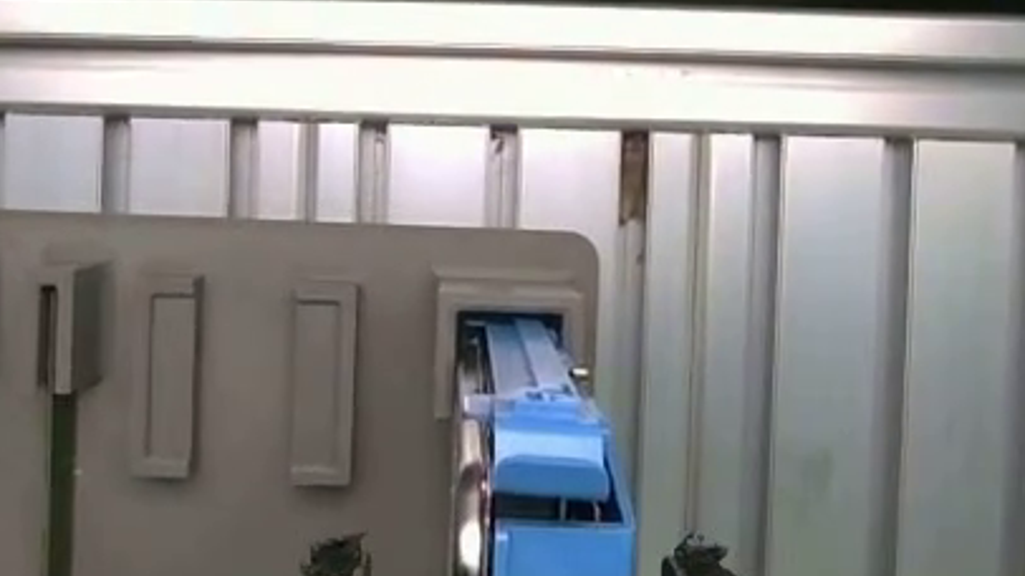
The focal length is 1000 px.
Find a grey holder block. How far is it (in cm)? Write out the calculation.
Location: (324, 304)
Edges: (324, 281), (324, 483)
Apparent size = 483 - 281 = 202 px
Real size ≈ 5.8 cm
Distance = focal length × real size / apparent size = 1000 × 5.8 / 202 = 28.7 cm
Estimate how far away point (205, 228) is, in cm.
29.7
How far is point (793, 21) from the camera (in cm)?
30.0
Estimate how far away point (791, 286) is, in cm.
30.3
